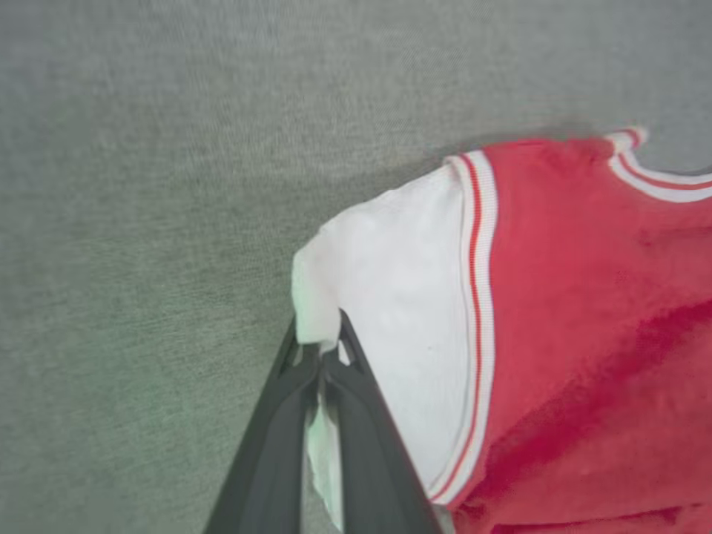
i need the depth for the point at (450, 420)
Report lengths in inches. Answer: 6.2 in
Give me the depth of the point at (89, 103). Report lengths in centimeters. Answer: 11.1 cm
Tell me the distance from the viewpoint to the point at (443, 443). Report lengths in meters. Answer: 0.156 m
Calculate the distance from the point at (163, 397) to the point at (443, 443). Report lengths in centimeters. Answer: 11.4 cm
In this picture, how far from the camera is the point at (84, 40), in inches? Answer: 4.3 in
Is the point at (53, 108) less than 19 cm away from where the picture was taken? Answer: Yes
